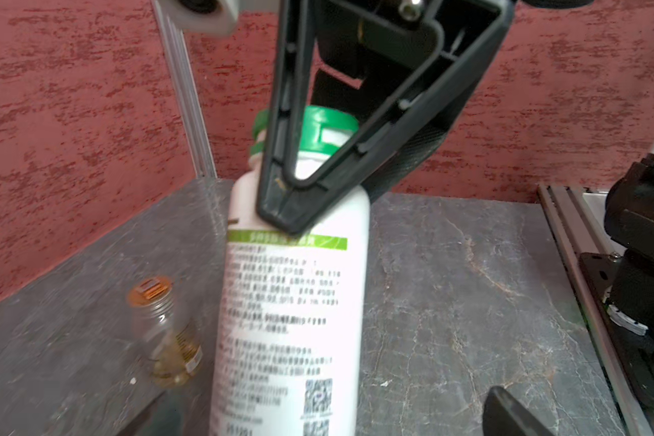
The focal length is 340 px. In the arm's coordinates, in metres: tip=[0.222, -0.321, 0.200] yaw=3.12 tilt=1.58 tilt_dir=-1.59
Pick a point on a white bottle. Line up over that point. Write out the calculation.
White bottle: pixel (289, 327)
Spot straight below the gripper: (328, 410)
Error right in the picture ≈ -0.009 m
Error up in the picture ≈ 0.011 m
Picture right, in the arm's axes = (cos(yaw), sin(yaw)) = (cos(3.12), sin(3.12)) = (-1.000, 0.022)
Picture up, in the arm's axes = (-sin(yaw), cos(yaw)) = (-0.022, -1.000)
Move = error right × picture right + error up × picture up = -0.009 × (-1.000, 0.022) + 0.011 × (-0.022, -1.000) = (0.009, -0.011) m
Goal = tip + move = (0.222, -0.321) + (0.009, -0.011) = (0.231, -0.332) m
Length of the move = √(0.009² + (-0.011)²) = 0.014 m
Already lined up (within 0.02 m)? 0.014 < 0.02, so yes
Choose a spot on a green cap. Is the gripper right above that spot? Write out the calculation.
Green cap: pixel (323, 119)
Spot straight below the gripper: (328, 410)
Error right in the picture ≈ 0.005 m
Error up in the picture ≈ 0.048 m
Picture right, in the arm's axes = (cos(yaw), sin(yaw)) = (cos(3.12), sin(3.12)) = (-1.000, 0.022)
Picture up, in the arm's axes = (-sin(yaw), cos(yaw)) = (-0.022, -1.000)
Move = error right × picture right + error up × picture up = 0.005 × (-1.000, 0.022) + 0.048 × (-0.022, -1.000) = (-0.006, -0.048) m
Goal = tip + move = (0.222, -0.321) + (-0.006, -0.048) = (0.216, -0.369) m
Length of the move = √((-0.006)² + (-0.048)²) = 0.048 m
Lined up (within 0.02 m)? 0.048 ≥ 0.02, so no
